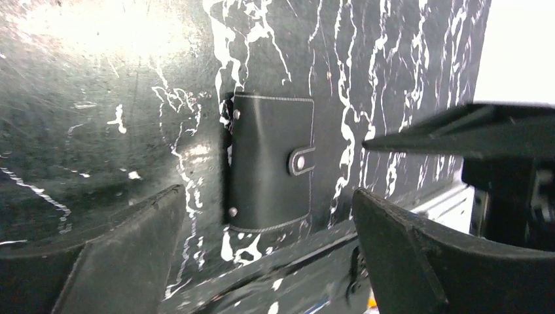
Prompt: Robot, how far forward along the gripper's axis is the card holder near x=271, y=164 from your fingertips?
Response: about 51 mm

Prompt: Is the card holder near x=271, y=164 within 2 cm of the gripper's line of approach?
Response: nope

